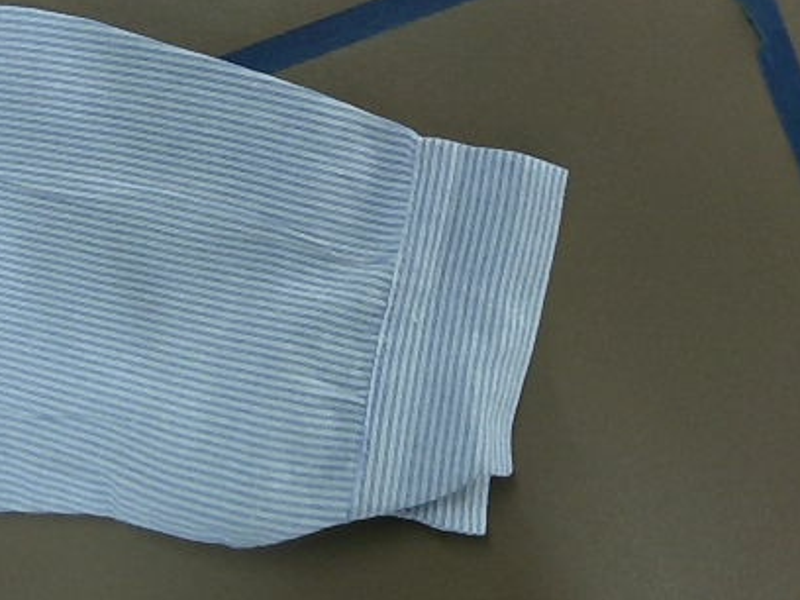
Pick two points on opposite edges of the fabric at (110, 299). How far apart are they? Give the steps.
Actual size ≈ 13.9 cm
Opposite edges: (101, 515), (122, 33)
Apparent size = √((122 - 101)² + (515 - 33)²) = 482 px
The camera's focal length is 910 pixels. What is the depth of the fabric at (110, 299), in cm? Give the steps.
Distance = focal length · actual size / apparent size = 910 · 13.9 / 482 = 26.2 cm
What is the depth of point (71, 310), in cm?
26.7
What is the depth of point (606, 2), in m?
0.25
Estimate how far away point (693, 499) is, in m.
0.24
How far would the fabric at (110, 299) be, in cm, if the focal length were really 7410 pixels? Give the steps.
Distance = focal length · actual size / apparent size = 7410 · 13.9 / 482 = 213.7 cm
